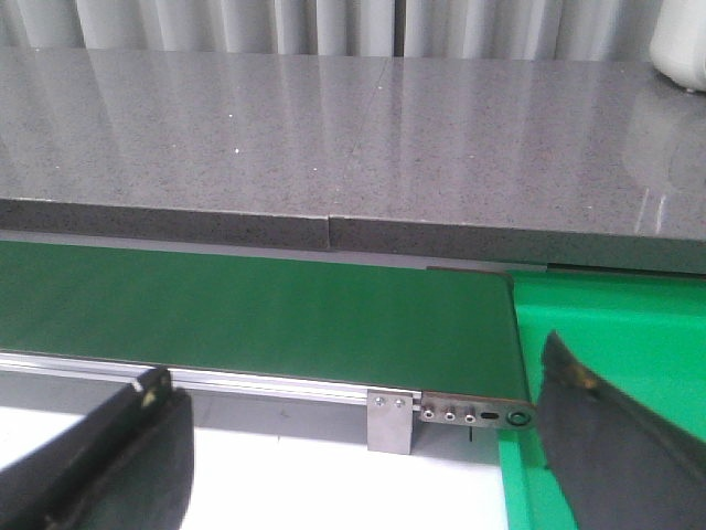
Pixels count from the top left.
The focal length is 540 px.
Does point (385, 131) or point (586, 351) sit farther from the camera?
Options: point (586, 351) | point (385, 131)
point (385, 131)
Need depth of point (614, 222) from the camera.
Options: 26.5 cm | 13.2 cm | 53.2 cm
53.2 cm
What's the distance between point (586, 351) and point (57, 454)?
Options: 195.1 cm | 379.6 cm | 100.3 cm | 51.5 cm
51.5 cm
Which is closest to the camera between point (257, 166) and point (333, 388)?
Options: point (333, 388) | point (257, 166)
point (333, 388)
Compare the depth of point (57, 454) and point (490, 154); which is closer to the camera?
Options: point (490, 154) | point (57, 454)
point (57, 454)
Kindly provide the distance between point (257, 166) and point (385, 131).
Options: 19.4 cm | 9.5 cm
19.4 cm
